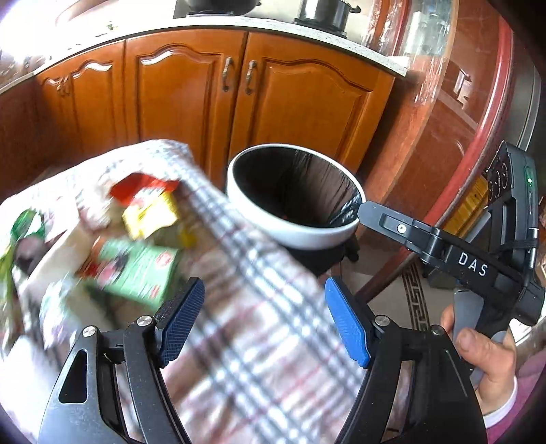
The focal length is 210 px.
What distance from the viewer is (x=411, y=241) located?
0.105m

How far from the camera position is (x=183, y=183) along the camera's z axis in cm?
25.1

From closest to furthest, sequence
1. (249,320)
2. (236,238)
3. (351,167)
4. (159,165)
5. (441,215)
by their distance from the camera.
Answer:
(249,320) → (236,238) → (159,165) → (441,215) → (351,167)

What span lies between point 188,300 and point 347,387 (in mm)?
150

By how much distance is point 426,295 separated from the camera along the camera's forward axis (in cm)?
80.4

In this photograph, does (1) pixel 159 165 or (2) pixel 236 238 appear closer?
(2) pixel 236 238

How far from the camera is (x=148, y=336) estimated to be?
0.065 m

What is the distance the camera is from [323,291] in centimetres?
18.6

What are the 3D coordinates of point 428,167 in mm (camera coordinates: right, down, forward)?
(485, -167, 460)

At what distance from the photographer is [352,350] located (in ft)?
0.234

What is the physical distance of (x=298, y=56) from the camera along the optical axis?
446mm

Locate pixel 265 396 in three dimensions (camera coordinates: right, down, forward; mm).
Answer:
(2, 126, 118)

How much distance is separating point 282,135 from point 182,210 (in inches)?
20.19

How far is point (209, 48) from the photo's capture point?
1.466ft

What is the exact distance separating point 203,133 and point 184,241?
0.598m

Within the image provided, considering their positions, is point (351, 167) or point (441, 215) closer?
point (441, 215)

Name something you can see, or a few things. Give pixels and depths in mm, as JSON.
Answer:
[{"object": "tablecloth", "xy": [259, 307], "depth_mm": 170}]

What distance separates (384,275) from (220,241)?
437 mm
